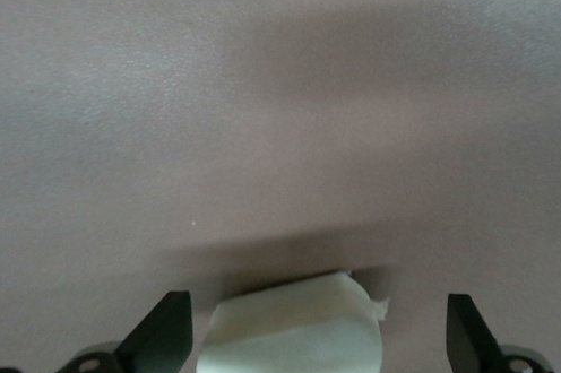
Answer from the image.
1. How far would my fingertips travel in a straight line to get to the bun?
2.3 centimetres
